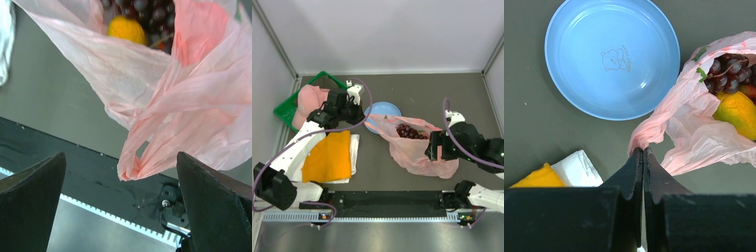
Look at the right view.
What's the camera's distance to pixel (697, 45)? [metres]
0.359 metres
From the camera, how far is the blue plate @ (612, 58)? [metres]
0.326 metres
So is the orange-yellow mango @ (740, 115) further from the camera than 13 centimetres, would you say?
Yes
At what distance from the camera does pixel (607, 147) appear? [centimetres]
32.9 centimetres
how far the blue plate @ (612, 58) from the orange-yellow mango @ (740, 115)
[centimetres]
21.5 centimetres
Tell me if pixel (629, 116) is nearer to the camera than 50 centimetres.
Yes
